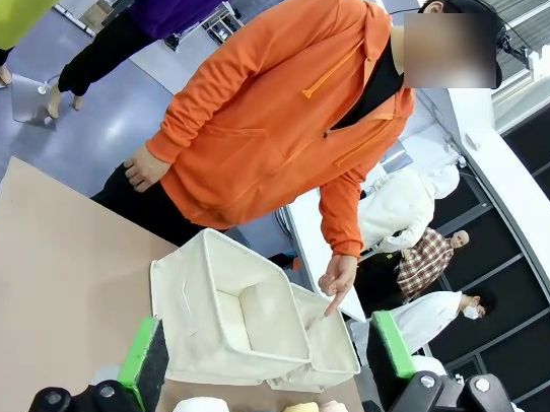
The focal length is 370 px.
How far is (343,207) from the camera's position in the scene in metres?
0.934

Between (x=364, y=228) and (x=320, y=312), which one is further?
(x=364, y=228)

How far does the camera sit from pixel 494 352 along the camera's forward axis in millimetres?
3417

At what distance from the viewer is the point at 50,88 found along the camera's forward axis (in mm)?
1634

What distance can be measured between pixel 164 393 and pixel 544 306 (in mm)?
4382

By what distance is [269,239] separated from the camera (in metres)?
2.880

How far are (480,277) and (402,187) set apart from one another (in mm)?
2659

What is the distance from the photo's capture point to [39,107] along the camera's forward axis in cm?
160.8

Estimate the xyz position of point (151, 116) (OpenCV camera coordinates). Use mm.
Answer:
(-935, -693, 2646)

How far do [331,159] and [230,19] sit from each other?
12.404 feet

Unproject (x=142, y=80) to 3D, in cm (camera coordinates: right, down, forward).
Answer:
(-109.9, -106.2, 282.8)

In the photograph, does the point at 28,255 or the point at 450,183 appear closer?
the point at 28,255

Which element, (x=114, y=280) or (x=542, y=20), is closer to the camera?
(x=114, y=280)

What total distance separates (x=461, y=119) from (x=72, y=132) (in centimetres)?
380.3

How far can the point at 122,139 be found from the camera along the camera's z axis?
2.170 m

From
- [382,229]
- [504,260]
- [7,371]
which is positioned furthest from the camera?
[504,260]

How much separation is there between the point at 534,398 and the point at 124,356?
14.106 feet

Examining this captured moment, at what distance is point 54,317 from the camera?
403 mm

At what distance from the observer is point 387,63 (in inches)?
27.79

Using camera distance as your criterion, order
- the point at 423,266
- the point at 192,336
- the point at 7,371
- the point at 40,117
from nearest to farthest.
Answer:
the point at 7,371 < the point at 192,336 < the point at 40,117 < the point at 423,266

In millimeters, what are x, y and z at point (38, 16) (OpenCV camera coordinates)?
(-982, -813, 1170)

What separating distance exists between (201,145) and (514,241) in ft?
14.725

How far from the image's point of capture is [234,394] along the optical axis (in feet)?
2.053
